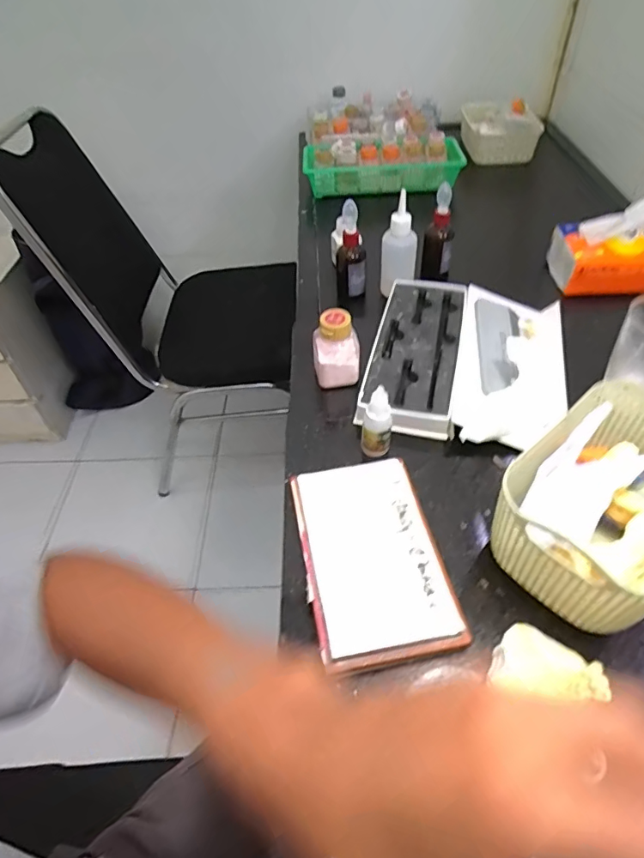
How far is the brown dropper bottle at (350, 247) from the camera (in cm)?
69.9
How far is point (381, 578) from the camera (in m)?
0.36
